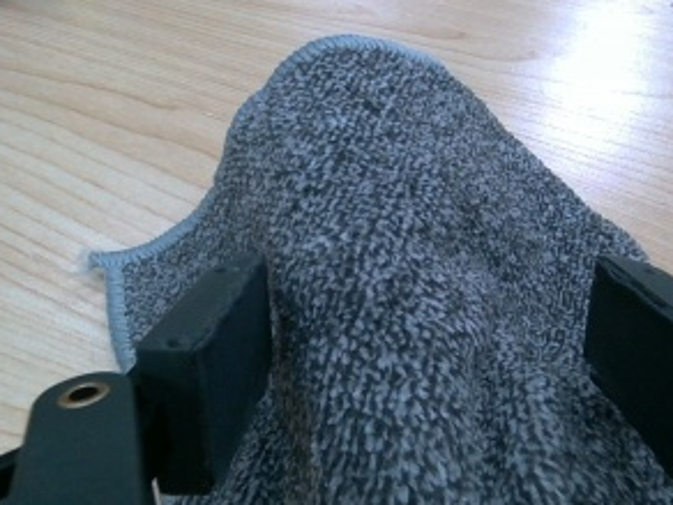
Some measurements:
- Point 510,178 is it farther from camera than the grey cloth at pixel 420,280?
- Yes.
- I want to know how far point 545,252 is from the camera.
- 0.136 metres.
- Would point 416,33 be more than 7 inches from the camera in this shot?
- Yes.
